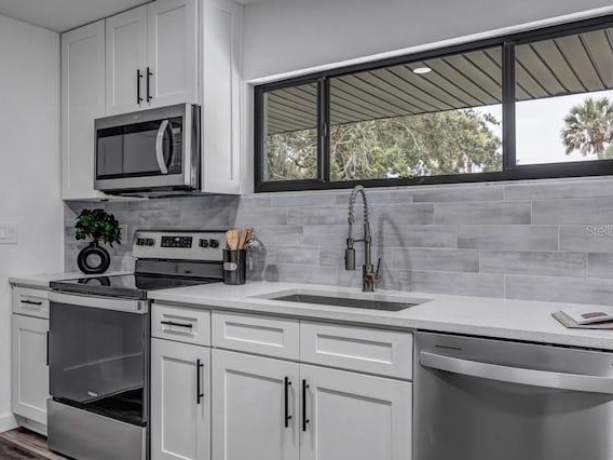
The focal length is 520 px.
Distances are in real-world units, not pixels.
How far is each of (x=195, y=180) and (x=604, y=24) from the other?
1949 millimetres

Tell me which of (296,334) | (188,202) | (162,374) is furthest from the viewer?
(188,202)

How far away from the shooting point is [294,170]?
116 inches

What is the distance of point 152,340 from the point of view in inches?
96.4

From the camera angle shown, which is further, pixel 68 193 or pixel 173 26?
pixel 68 193

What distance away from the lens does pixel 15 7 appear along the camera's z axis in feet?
9.98

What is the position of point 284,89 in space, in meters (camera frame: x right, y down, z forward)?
(-0.13, -0.80, 2.97)

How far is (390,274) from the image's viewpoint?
2496mm

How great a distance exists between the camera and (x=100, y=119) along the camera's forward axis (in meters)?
3.01

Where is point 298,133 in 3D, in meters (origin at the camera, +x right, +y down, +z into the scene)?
(-0.05, -0.54, 2.94)

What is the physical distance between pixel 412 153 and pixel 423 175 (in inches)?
5.0

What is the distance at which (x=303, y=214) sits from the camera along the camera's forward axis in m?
2.76

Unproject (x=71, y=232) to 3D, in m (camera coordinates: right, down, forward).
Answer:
(-1.60, 0.02, 3.56)

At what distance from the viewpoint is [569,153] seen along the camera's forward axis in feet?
7.02

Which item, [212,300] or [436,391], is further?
[212,300]

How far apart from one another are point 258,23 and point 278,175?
856 mm

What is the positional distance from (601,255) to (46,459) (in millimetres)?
2826

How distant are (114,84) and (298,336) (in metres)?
2.04

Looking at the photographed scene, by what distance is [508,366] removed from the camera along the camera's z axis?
1559mm

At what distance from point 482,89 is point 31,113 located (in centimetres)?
273

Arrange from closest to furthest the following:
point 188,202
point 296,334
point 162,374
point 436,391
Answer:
1. point 436,391
2. point 296,334
3. point 162,374
4. point 188,202

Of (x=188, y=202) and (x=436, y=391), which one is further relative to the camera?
(x=188, y=202)

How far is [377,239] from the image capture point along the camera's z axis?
253 centimetres
